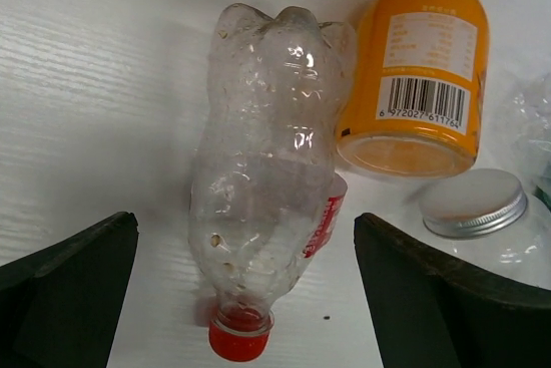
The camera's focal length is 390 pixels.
With y measured downward from the top of the image, whose center has the lower y number, the red cap seen at (238, 342) or the orange bottle seen at (424, 64)? Return JSON.
Answer:
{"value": "the orange bottle"}
If a reach ended at the red cap seen at (238, 342) instead of the orange bottle seen at (424, 64), which way must the arm go to fix it, left or right? Return JSON.
Answer:
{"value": "right"}
Were the red cap seen at (238, 342) and the orange bottle seen at (424, 64) swapped, would the camera then see the red cap seen at (238, 342) to the right or left of the orange bottle seen at (424, 64)? Return JSON.
Answer:
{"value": "right"}
For a loop over y counting down from height-1 in top-left-origin pixel coordinates, which is reached first, the red cap seen at (238, 342) or the orange bottle seen at (424, 64)? Return JSON.
Answer:
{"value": "the red cap"}
